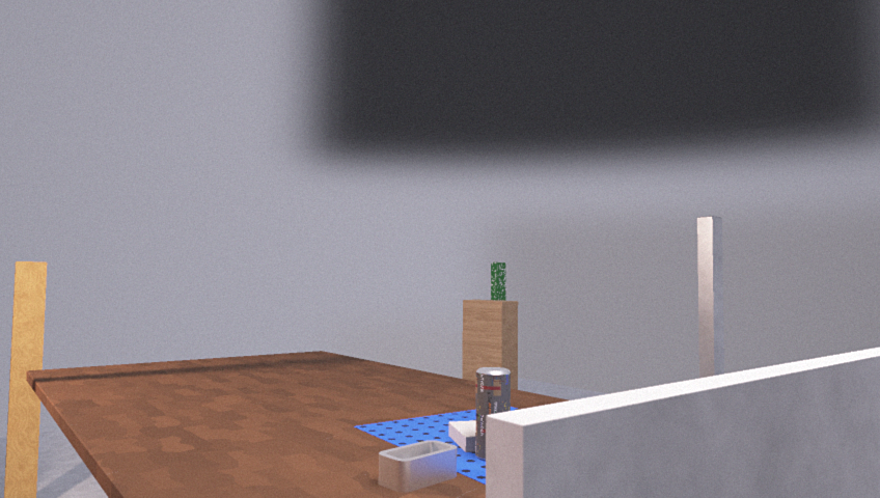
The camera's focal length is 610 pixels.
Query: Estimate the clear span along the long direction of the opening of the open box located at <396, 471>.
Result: 3.5 inches
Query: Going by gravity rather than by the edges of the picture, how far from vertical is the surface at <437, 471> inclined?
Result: 0 degrees
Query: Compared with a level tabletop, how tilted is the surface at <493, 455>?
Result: 90 degrees
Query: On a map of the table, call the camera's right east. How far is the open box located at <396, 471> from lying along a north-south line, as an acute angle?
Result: 46 degrees
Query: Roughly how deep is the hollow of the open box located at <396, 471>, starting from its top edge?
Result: 1.2 inches
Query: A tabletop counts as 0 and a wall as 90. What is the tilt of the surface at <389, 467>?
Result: 90 degrees
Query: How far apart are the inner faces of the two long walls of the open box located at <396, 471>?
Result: 1.6 inches
